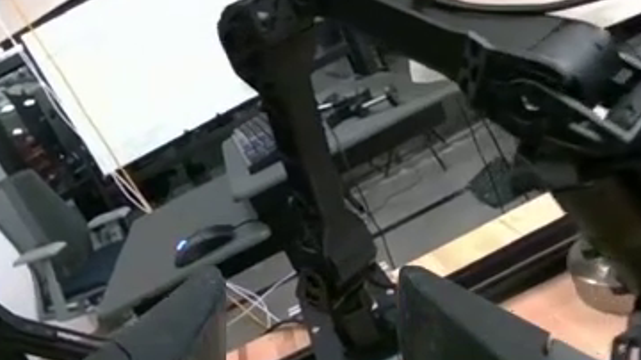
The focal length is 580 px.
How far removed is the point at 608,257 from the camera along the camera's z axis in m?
0.383

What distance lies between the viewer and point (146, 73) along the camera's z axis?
315.0 centimetres

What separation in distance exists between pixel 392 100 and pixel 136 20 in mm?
2423

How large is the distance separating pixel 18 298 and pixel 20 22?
1568 millimetres

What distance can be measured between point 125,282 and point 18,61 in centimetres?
274.3

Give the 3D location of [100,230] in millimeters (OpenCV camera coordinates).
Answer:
(-1228, 282, 3107)

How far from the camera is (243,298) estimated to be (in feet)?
9.725

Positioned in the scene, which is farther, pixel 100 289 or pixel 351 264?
pixel 100 289

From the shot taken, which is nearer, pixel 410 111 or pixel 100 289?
pixel 410 111

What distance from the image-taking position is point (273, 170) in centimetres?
110.4

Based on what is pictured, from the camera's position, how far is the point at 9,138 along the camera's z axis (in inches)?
132.12

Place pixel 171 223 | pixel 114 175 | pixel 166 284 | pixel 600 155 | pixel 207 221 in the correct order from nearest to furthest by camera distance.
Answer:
pixel 600 155 → pixel 166 284 → pixel 207 221 → pixel 171 223 → pixel 114 175

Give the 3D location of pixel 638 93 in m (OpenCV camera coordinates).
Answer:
(0.175, -0.048, 0.337)

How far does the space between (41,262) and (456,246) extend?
2294 mm

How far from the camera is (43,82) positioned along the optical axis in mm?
3108

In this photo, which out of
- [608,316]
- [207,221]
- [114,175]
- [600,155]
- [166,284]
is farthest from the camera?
[114,175]

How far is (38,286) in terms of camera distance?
2622mm

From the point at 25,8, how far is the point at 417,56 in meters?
3.378

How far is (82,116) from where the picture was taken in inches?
123.86

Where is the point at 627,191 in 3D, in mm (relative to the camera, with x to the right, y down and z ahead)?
(172, 7, 343)

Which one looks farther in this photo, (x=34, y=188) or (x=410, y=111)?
(x=34, y=188)

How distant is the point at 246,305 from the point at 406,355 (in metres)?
2.926

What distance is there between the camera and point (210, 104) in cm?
322.9
